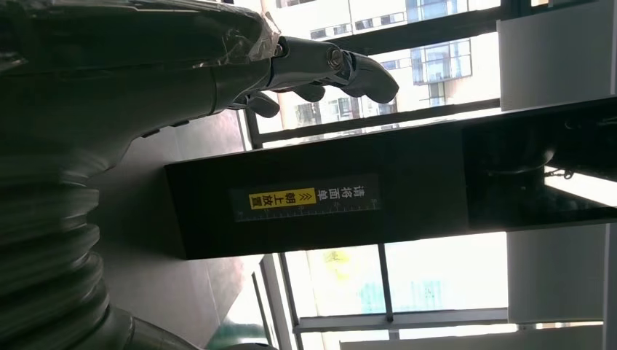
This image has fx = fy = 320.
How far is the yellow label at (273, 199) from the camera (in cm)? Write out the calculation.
True span ≈ 8.2 cm
Edges: (250, 202), (315, 195)
Apparent span = √((315 − 250)² + (202 − 195)²) = 65 px
Depth = focal length × true span ÷ apparent span = 320 × 8.2 ÷ 65 = 40.4 cm
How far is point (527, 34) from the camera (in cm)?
147.1
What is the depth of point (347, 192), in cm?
37.1
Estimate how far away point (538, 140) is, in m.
0.327
